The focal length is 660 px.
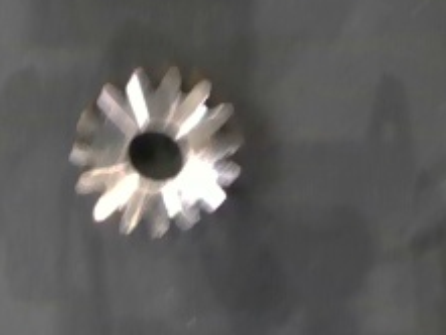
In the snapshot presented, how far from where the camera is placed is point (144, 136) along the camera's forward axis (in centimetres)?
16.9

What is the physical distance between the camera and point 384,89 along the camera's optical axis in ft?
0.646

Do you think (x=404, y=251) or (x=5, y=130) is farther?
(x=404, y=251)

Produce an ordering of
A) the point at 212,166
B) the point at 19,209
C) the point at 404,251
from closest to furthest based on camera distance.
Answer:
1. the point at 212,166
2. the point at 19,209
3. the point at 404,251

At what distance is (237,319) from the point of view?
0.212 meters

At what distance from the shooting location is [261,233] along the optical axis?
0.204 meters

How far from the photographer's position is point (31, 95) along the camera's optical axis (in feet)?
0.597

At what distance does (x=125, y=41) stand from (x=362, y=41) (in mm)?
68

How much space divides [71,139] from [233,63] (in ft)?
0.169

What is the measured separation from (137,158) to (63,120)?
0.030 metres

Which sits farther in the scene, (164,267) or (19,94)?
(164,267)

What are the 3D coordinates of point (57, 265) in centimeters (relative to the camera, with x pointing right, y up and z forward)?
(-5.0, -3.0, 19.8)

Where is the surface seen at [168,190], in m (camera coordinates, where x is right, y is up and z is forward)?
(-0.014, -0.006, 0.169)

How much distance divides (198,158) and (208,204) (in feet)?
0.042

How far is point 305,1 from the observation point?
18.6 cm

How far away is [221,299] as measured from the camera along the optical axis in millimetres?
209

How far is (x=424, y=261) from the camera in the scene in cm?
21.5
